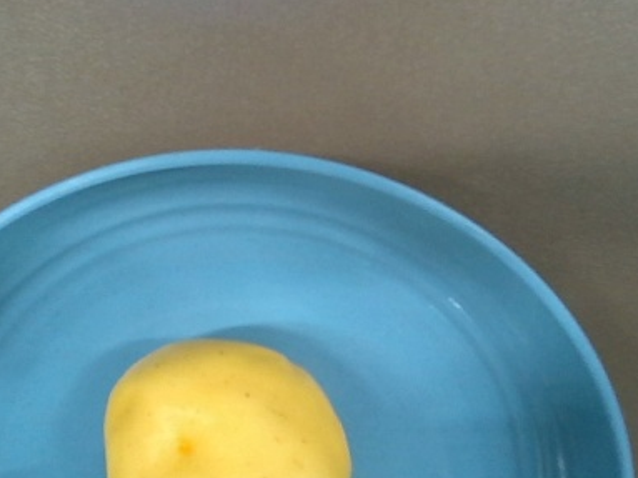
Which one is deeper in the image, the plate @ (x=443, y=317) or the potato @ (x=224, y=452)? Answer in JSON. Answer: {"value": "plate"}
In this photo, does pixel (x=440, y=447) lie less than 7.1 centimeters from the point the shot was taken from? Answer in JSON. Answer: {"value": false}
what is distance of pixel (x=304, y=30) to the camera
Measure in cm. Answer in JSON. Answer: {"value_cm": 15.6}
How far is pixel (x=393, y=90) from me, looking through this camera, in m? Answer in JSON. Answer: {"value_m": 0.160}
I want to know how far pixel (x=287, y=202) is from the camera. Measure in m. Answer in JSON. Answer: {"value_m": 0.154}
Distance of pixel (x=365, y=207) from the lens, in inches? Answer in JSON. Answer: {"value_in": 6.0}
